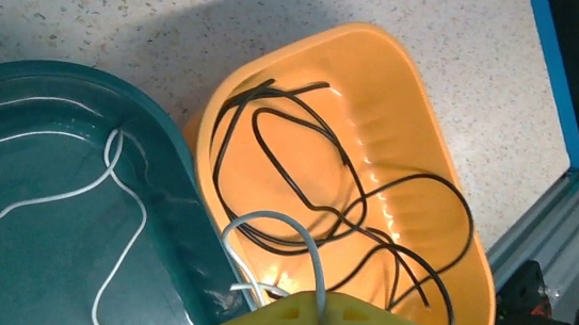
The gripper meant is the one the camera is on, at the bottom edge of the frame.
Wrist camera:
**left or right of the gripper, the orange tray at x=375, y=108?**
right

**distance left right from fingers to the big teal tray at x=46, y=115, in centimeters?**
12 cm to the left

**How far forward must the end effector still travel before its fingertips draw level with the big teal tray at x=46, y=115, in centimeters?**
10 cm

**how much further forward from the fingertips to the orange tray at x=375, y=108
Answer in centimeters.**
21 cm

